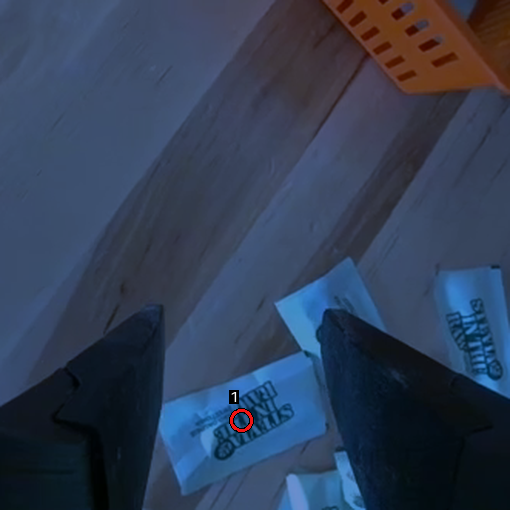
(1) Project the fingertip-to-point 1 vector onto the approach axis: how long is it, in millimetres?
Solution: 57 mm or so.
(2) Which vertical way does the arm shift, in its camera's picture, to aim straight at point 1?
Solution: Down, in the camera frame.
